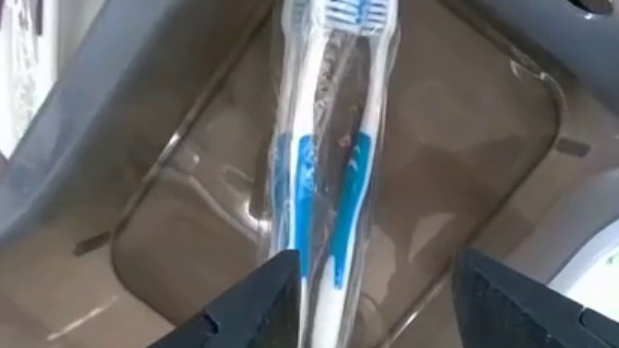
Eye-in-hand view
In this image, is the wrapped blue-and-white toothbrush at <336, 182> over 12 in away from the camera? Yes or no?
no
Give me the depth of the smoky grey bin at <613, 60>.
That's 5.1 in.
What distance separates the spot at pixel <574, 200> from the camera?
6.4 in, roughly.
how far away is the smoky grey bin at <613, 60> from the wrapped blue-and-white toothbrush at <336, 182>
Close to 3.8 in.
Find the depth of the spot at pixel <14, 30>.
Approximately 7.2 in.
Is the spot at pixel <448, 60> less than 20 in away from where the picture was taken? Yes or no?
yes
